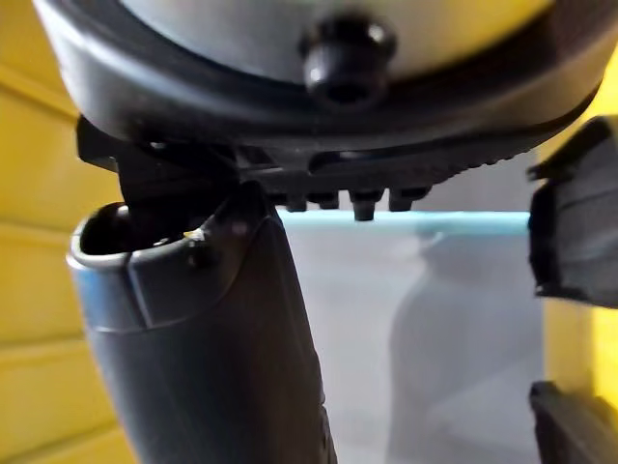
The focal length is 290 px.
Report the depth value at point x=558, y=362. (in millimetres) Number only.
104
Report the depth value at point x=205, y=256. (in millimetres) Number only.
60
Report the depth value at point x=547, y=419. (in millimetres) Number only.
88
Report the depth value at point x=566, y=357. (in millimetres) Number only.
100
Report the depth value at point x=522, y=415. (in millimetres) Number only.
169
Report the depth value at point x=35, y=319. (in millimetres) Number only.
118
